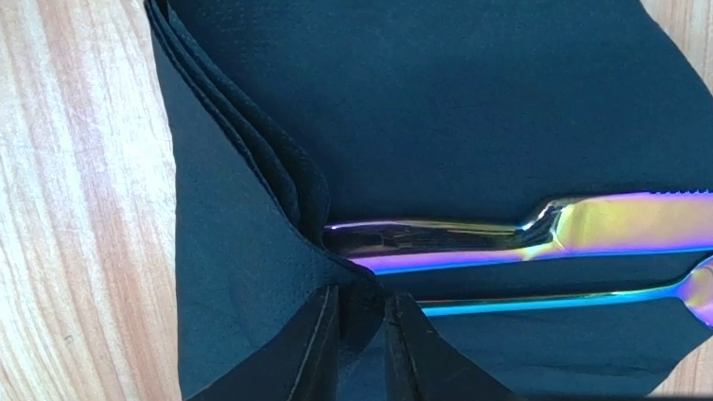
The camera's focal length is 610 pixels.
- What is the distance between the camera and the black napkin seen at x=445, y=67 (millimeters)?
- 164 millimeters
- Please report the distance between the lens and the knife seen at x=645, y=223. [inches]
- 7 inches
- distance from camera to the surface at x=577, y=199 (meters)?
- 0.18 meters
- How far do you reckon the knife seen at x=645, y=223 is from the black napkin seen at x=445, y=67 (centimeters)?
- 8 centimeters
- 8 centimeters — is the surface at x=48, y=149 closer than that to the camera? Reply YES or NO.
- NO
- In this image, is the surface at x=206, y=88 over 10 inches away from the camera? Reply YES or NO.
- NO
